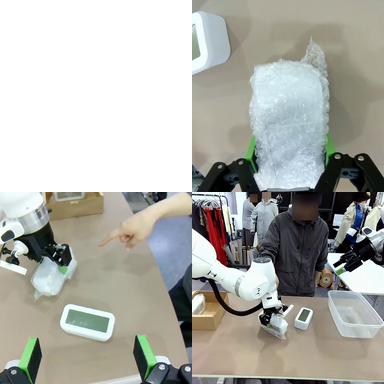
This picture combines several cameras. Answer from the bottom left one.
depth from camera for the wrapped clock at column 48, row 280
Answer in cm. 46.8cm.
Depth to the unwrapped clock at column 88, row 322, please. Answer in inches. 17.5in.
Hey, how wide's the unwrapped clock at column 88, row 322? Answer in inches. 2.9in.
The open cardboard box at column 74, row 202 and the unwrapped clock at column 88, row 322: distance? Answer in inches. 18.2in.
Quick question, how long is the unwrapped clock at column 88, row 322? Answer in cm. 13.6cm.
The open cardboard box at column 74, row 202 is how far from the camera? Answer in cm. 62.5cm.
